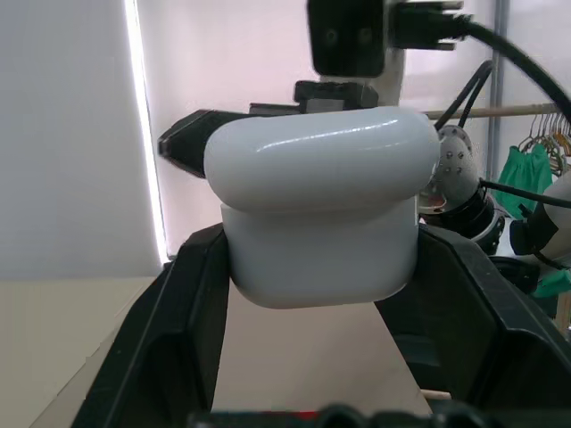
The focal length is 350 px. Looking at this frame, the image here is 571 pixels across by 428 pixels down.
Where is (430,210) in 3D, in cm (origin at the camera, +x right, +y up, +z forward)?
(12.0, 0.3, 29.0)

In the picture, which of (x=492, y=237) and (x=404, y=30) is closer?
(x=404, y=30)

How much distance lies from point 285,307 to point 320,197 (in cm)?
3.4

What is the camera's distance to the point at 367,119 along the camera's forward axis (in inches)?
3.03

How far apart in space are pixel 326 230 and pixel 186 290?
38 millimetres

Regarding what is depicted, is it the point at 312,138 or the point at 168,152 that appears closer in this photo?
the point at 312,138

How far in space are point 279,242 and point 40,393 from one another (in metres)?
0.469

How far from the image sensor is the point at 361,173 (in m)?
0.075

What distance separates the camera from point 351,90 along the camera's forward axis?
0.157 metres

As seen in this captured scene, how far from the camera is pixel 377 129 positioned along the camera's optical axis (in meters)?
0.075

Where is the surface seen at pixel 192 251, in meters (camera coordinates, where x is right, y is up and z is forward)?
(-0.022, -0.009, 0.082)

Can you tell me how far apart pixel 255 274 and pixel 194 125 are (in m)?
0.064

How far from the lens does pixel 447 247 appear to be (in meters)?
0.079

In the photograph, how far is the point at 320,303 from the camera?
0.093 metres

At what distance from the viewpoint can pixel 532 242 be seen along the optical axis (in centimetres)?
31.5

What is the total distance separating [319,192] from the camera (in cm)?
7.7

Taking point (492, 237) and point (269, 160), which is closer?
point (269, 160)

